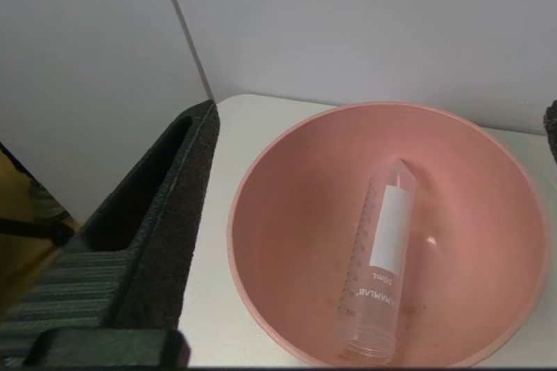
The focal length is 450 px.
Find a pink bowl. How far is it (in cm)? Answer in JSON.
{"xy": [478, 236], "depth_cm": 24.9}
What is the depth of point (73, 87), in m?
0.440
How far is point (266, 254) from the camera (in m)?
0.235
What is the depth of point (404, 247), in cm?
23.6
